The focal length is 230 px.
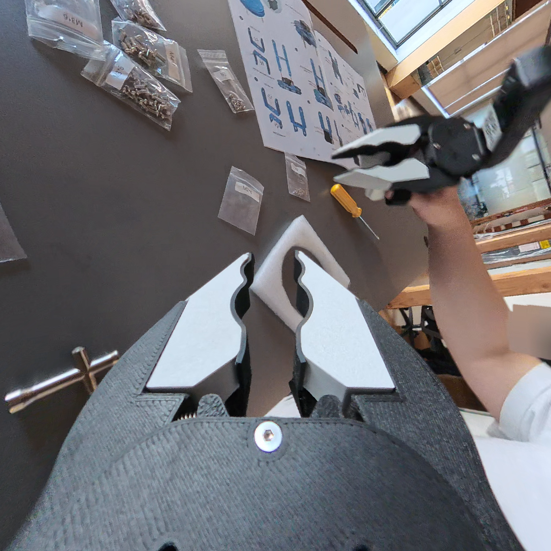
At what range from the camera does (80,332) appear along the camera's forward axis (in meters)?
0.136

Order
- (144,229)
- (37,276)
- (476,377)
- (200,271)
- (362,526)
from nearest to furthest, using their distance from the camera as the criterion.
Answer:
(362,526), (37,276), (144,229), (200,271), (476,377)

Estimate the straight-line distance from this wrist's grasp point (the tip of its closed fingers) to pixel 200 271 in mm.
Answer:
75

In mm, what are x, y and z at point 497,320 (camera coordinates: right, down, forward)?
(330, 67, 343)

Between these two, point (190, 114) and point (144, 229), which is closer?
point (144, 229)

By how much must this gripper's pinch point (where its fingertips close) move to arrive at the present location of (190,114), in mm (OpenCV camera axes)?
(-79, -137, 65)

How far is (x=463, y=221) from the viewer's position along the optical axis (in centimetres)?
32.7

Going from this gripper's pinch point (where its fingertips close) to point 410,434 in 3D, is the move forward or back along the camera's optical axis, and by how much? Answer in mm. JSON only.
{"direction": "back", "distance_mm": 99}

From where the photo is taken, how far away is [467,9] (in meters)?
4.045

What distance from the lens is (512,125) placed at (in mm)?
212

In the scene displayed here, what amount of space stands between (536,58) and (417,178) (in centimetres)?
11.0

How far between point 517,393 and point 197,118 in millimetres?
525

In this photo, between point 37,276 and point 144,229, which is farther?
point 144,229

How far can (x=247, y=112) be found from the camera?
0.889 feet

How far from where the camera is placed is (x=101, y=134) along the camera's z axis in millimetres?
164

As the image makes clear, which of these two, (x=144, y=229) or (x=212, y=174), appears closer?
(x=144, y=229)

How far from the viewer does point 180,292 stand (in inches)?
7.03

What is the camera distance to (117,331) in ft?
0.484

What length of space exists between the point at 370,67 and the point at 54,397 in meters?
0.911

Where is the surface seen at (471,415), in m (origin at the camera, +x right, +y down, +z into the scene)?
(2.090, 1.498, 2.470)

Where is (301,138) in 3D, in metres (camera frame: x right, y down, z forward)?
(0.038, -0.196, 0.331)

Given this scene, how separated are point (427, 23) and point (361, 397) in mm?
7207

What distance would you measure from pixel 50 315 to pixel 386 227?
515mm

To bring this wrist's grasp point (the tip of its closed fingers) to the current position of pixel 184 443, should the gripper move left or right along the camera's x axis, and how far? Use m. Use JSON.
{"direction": "left", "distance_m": 0.019}

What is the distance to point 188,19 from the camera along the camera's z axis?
0.783ft

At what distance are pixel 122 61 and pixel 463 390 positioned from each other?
4.643m

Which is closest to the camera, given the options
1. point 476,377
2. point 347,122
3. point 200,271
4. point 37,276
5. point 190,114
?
point 37,276
